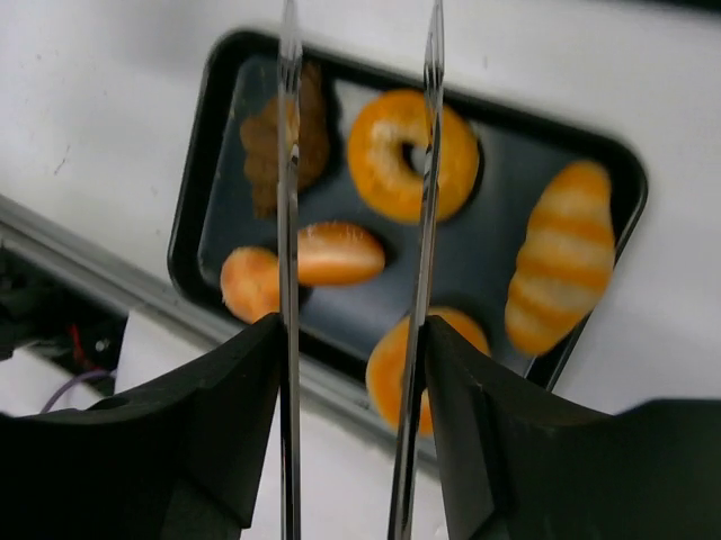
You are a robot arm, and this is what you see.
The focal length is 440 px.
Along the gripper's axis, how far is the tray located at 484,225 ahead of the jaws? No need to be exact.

15 cm or so.

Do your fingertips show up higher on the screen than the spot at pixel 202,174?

No.

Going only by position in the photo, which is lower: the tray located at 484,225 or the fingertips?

In the photo, the fingertips appear lower than the tray located at 484,225.

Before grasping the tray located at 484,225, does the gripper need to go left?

no

